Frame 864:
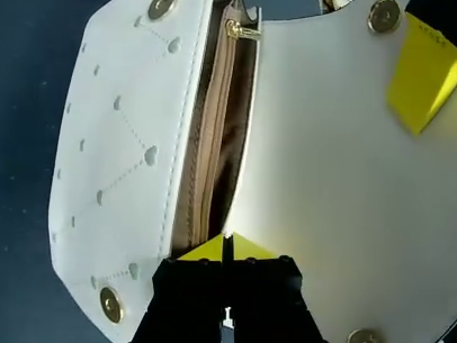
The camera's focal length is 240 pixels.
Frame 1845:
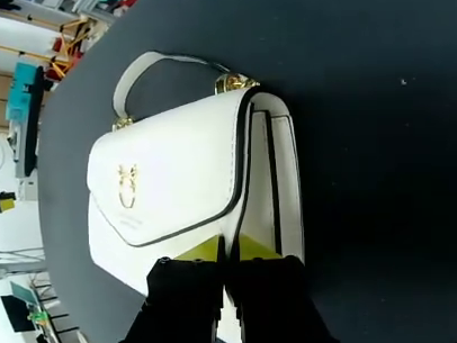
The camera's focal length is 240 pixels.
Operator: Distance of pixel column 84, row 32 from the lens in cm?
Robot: 244
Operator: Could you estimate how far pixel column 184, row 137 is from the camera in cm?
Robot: 13
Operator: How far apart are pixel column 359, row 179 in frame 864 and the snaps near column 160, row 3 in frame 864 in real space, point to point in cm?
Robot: 14
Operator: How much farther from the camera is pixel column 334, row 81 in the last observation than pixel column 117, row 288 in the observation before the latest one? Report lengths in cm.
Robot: 3
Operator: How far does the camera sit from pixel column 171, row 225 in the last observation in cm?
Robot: 14
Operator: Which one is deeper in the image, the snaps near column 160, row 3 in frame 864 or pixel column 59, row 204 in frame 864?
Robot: pixel column 59, row 204 in frame 864
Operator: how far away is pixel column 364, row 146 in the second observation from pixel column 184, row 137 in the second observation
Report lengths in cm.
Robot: 10
